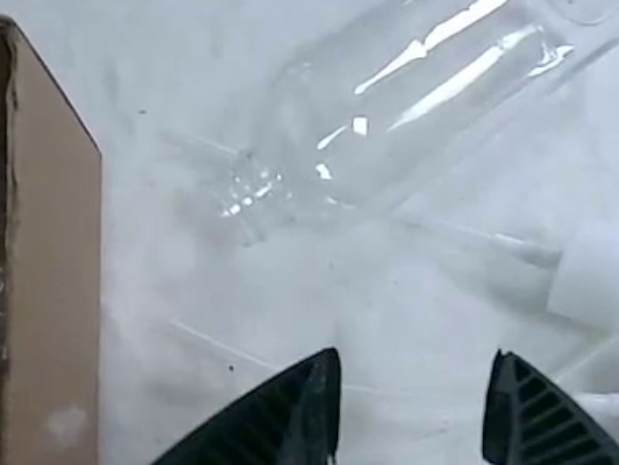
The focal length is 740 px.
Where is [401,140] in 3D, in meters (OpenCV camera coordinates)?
(0.025, -0.025, 0.202)

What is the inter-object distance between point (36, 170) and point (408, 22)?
114 millimetres

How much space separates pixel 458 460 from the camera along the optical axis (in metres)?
0.170

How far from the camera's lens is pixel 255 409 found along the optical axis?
4.66 inches

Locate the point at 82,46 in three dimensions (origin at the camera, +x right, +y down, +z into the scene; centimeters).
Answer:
(-6.5, -5.3, 22.7)

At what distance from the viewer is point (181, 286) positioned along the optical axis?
194mm

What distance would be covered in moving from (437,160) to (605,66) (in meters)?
0.055

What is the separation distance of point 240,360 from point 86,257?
4.4 cm

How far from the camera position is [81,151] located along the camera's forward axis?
0.191m

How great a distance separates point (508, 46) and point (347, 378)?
0.104 meters

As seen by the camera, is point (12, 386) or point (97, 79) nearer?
point (12, 386)

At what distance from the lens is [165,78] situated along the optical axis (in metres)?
0.220

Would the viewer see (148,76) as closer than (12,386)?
No

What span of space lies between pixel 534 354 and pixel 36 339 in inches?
4.39

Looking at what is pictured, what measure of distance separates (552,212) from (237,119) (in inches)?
3.51

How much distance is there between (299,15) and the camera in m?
0.224

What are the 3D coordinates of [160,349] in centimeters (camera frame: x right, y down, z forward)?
(-3.7, 2.9, 18.8)

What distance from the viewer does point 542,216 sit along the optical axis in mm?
191

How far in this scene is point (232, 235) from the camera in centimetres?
19.8

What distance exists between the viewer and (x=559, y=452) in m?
0.102
